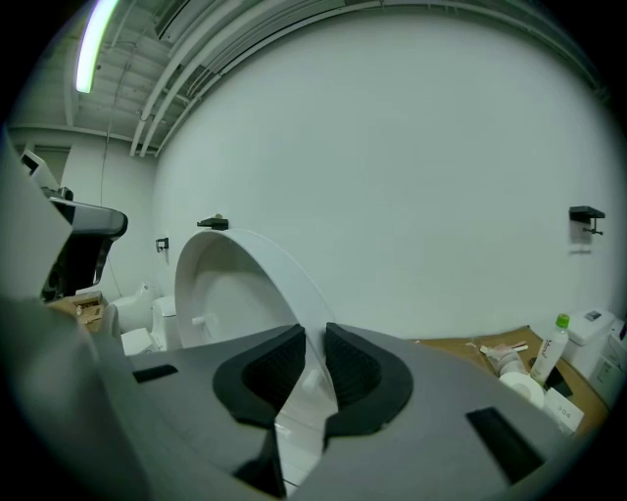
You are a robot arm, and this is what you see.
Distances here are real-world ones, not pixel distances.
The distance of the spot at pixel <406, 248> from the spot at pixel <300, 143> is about 522 mm.
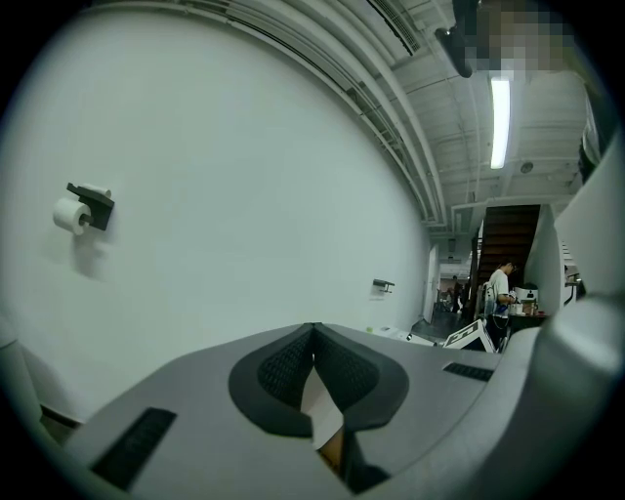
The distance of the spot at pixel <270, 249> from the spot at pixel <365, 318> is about 990 mm.
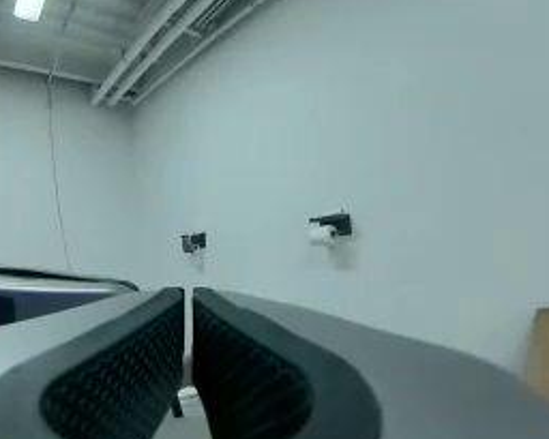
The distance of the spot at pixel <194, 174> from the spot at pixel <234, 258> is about 712 mm.
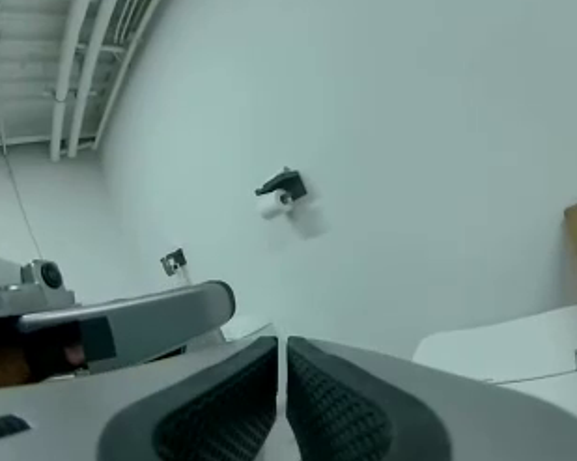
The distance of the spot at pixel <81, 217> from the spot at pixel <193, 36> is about 2048 mm.
